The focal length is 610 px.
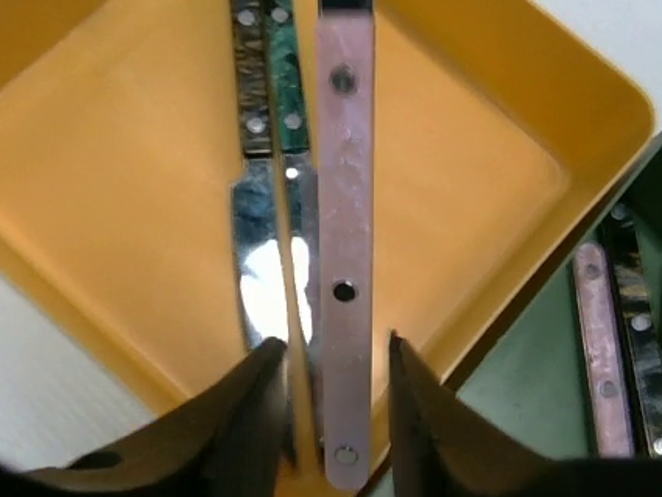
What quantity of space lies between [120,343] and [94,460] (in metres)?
0.158

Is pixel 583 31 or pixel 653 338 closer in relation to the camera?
pixel 653 338

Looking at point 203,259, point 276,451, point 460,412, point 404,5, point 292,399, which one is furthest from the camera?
point 404,5

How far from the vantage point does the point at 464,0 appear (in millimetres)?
233

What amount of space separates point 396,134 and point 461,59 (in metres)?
0.043

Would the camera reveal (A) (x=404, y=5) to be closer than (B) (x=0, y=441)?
No

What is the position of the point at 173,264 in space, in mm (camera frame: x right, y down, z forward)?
(-59, 6, 234)

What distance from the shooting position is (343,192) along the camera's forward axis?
0.129m

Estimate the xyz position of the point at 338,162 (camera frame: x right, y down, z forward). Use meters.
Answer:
(0.002, -0.017, 0.126)

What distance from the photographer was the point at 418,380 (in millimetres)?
111

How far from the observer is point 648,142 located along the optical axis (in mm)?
199

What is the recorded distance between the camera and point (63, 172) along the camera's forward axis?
0.787ft

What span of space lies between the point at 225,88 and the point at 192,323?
0.317 feet

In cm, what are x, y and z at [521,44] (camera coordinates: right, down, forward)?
(7.1, -7.6, 22.8)

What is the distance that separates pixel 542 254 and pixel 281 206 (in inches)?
3.93

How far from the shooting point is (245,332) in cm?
22.7

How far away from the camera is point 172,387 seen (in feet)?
0.729

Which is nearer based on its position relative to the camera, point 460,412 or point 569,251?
point 460,412

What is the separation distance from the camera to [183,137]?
9.73 inches

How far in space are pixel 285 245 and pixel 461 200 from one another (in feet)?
0.246

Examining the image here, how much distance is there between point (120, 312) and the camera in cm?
22.8

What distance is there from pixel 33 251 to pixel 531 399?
0.648ft

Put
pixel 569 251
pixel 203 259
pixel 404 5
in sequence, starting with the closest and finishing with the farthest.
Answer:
pixel 569 251 < pixel 203 259 < pixel 404 5
